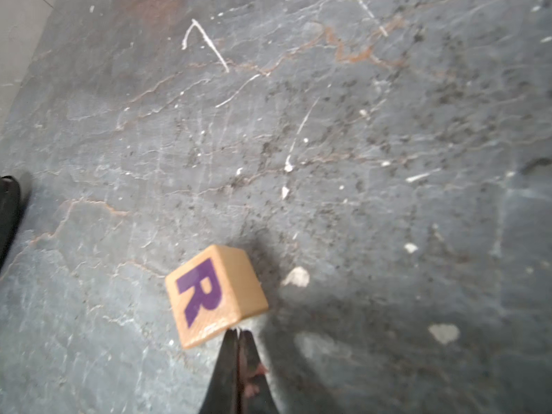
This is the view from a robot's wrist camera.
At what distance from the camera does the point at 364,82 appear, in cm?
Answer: 11.7 centimeters.
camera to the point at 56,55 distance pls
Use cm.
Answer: 27.1 centimeters.
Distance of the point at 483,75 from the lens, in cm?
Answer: 10.2 centimeters.
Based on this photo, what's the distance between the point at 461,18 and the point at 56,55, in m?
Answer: 0.415 meters.
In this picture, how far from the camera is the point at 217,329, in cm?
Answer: 8.7 centimeters.
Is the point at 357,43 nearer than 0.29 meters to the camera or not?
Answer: Yes.
